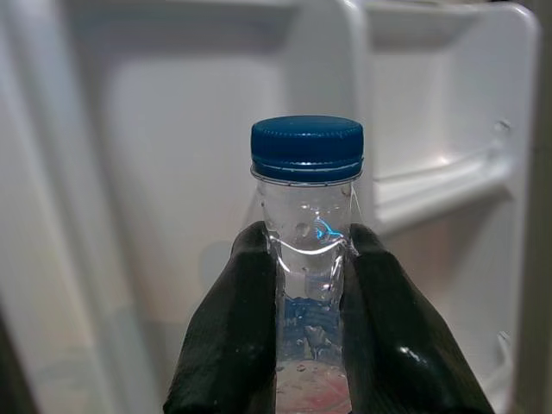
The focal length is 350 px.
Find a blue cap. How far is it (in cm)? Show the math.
Position in the image: (308, 147)
Edges: (251, 150), (363, 150)
Apparent size = 363 - 251 = 112 px
True size ≈ 2.6 cm
Depth = focal length · true size / apparent size = 350 · 2.6 / 112 = 8.1 cm
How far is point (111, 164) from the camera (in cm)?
17.1
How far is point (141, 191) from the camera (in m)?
0.181
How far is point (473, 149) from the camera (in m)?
0.296
